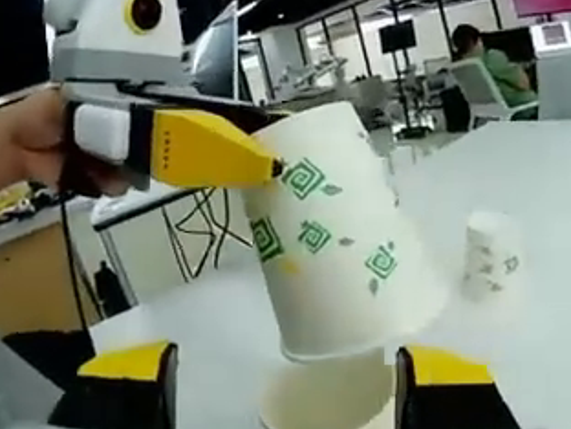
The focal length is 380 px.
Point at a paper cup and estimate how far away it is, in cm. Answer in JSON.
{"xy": [352, 281], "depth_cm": 12.1}
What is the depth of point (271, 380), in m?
0.185
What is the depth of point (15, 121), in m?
0.213
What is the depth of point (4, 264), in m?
1.394
